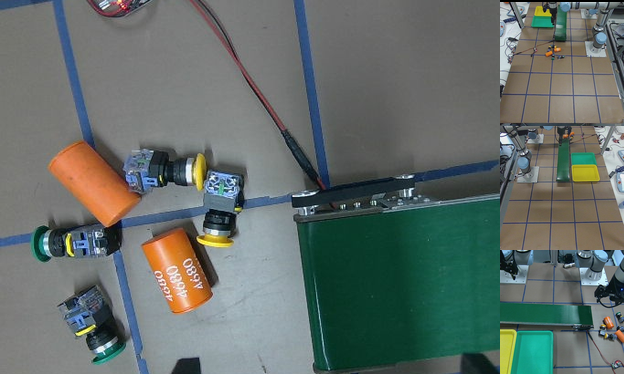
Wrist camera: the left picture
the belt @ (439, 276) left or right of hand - right
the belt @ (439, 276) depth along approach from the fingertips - 238mm
